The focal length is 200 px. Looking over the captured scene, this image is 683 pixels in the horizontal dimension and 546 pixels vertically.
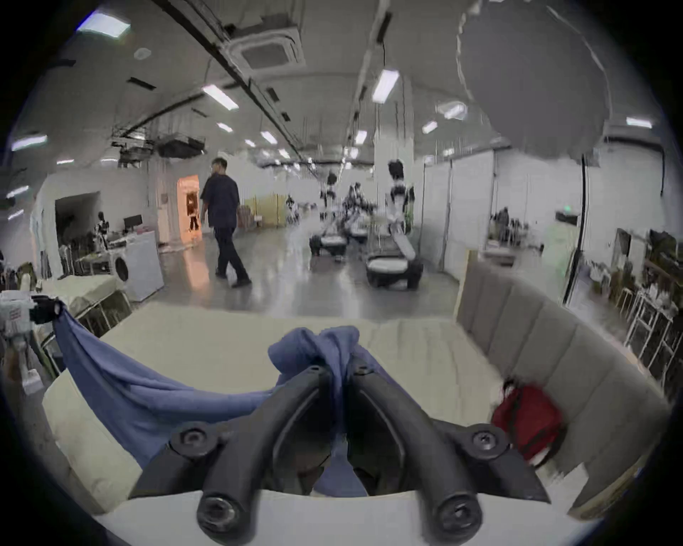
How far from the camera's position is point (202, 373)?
22.54 inches

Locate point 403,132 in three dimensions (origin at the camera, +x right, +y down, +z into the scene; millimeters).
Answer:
(1749, -3961, 4626)

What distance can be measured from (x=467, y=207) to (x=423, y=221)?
1434 millimetres

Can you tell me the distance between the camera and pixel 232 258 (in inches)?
95.22

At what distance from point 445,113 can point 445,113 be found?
0.03 m

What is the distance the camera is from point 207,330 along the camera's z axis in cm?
82.9

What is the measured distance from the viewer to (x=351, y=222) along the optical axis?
484.1cm

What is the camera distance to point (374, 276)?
2.42 meters

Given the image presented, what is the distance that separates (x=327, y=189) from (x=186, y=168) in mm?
5929

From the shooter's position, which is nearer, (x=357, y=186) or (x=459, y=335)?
(x=459, y=335)

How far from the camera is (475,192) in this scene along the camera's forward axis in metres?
2.06

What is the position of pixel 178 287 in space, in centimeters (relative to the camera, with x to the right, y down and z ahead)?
(-242.5, 20.5, 236.2)

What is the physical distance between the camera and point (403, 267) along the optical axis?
2307 millimetres

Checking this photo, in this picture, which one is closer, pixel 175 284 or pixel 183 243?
pixel 175 284

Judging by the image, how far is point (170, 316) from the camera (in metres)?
0.88

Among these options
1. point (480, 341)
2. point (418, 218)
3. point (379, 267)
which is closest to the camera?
point (480, 341)

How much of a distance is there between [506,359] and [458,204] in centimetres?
259.1

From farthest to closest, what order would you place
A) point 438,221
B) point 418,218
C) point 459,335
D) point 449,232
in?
point 418,218 → point 438,221 → point 449,232 → point 459,335

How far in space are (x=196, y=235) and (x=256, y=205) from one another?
8.195 ft

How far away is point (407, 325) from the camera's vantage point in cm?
94.7

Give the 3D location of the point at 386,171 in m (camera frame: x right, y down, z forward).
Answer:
(1.262, -2.832, 5.075)

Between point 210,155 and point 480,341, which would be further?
point 210,155

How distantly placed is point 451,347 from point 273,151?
8.00 metres
